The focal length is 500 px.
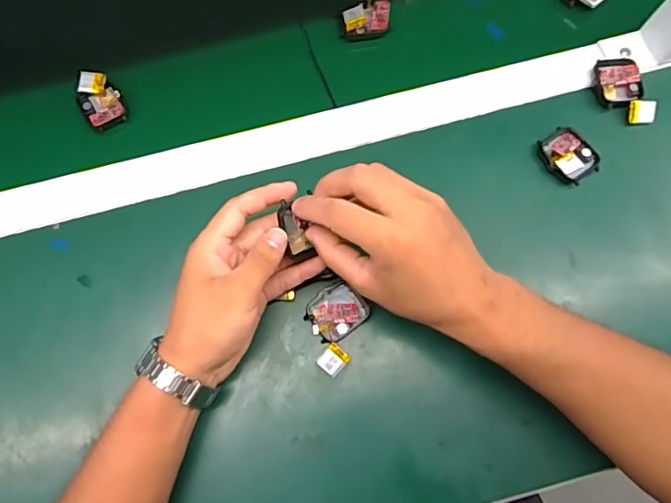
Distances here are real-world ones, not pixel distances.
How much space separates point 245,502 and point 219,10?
0.969 meters

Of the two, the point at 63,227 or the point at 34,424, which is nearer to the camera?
the point at 34,424

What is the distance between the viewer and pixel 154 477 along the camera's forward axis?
0.309 meters

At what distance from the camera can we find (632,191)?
433 mm

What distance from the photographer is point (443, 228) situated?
310 millimetres

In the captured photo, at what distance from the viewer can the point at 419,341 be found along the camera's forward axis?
0.390 metres

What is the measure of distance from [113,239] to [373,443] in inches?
10.43

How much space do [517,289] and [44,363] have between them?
1.161 feet

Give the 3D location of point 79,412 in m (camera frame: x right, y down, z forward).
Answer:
(-0.198, 0.124, 0.371)

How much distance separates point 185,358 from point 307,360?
0.348 ft

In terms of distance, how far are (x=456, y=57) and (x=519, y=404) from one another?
370 millimetres

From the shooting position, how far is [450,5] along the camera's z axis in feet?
1.762

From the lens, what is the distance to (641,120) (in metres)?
0.443

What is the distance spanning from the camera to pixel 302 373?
383 millimetres

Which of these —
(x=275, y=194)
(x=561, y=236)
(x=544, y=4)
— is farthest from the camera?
(x=544, y=4)

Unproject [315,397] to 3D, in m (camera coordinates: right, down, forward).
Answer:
(-0.016, 0.111, 0.379)

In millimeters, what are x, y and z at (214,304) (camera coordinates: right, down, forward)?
(-78, 34, 313)

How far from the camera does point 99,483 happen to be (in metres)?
0.302

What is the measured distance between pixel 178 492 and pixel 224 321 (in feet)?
0.455

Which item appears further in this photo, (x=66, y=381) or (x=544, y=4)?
(x=544, y=4)

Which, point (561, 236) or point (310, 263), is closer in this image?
point (310, 263)

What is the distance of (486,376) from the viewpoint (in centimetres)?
38.3

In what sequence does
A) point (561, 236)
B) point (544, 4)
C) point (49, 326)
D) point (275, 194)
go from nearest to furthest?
point (275, 194) → point (49, 326) → point (561, 236) → point (544, 4)
